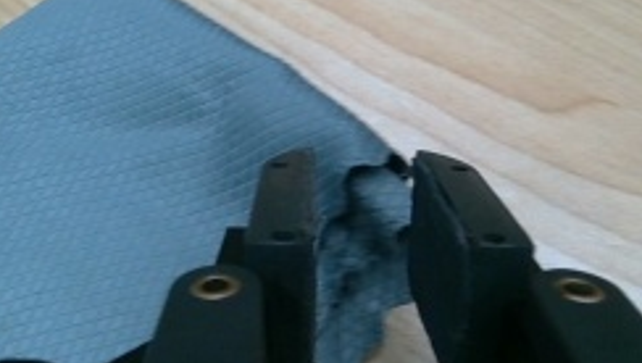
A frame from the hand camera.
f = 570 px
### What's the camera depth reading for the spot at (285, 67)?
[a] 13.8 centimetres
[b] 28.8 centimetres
[a]

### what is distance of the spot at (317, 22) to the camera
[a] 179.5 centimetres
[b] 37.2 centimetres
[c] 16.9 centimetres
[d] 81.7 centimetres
[c]

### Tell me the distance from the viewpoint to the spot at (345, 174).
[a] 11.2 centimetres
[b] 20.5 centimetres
[a]

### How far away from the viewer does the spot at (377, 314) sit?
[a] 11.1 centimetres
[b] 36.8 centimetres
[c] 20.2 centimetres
[a]

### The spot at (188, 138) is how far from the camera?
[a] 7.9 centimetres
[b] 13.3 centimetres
[b]

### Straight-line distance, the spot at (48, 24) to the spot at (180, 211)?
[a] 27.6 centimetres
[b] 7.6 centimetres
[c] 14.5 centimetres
[b]

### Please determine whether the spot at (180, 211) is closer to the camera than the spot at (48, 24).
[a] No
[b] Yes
[b]

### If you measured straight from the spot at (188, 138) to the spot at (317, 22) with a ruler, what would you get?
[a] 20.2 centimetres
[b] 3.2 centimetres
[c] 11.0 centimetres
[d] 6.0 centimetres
[d]

